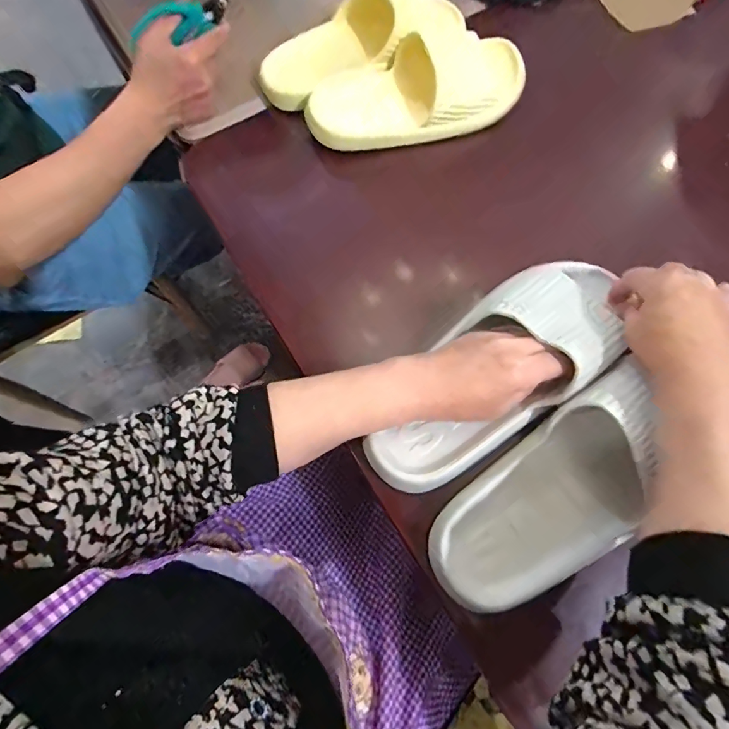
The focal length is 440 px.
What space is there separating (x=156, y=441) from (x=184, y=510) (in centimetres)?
5.5

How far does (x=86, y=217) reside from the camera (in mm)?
467

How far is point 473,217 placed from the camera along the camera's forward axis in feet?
1.861

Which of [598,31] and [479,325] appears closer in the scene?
[479,325]

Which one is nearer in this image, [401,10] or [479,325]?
[479,325]

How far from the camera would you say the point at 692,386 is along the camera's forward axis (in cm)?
28.9

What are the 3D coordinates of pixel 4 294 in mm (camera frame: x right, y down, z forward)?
(-587, -115, 713)

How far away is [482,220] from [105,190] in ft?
1.447

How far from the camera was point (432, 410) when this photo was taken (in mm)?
349

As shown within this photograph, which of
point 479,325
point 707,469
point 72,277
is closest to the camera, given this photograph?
point 707,469

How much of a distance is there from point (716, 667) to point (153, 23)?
0.661m

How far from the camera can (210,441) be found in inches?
12.39

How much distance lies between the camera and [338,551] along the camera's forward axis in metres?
0.556

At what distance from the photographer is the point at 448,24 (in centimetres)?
48.9

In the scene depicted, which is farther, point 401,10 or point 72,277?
point 72,277

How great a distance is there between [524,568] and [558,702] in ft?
0.304

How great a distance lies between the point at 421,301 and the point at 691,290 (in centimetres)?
34.9

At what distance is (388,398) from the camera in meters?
0.341

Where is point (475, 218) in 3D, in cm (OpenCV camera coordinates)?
(14.5, -18.9, 56.9)

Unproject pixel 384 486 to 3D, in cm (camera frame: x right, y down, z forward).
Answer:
(1.7, 10.2, 36.8)

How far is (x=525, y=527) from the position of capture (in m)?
0.357

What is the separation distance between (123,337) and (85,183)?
3.126ft

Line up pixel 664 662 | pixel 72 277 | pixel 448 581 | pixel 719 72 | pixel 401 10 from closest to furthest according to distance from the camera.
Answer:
pixel 664 662
pixel 448 581
pixel 401 10
pixel 719 72
pixel 72 277
